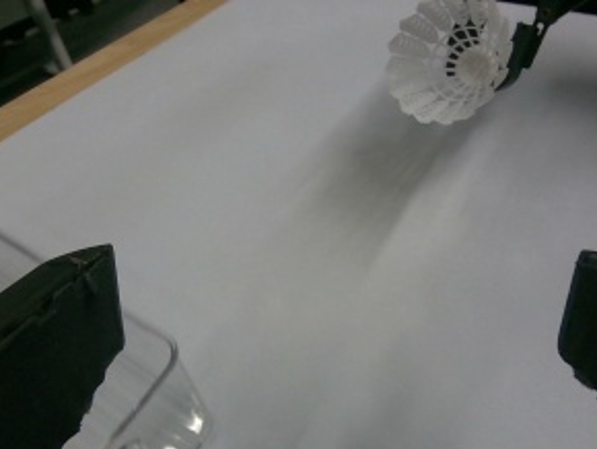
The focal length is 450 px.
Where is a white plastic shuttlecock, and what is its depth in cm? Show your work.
Position in the image: (451, 42)
Opposite edges: (390, 61), (507, 61)
Size in the image = 507 - 390 = 117 px
Actual size ≈ 7.0 cm
Distance from the camera = focal length × actual size / size in the image = 450 × 7.0 / 117 = 26.9 cm
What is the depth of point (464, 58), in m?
0.252
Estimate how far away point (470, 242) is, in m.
0.297
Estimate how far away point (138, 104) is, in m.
0.434
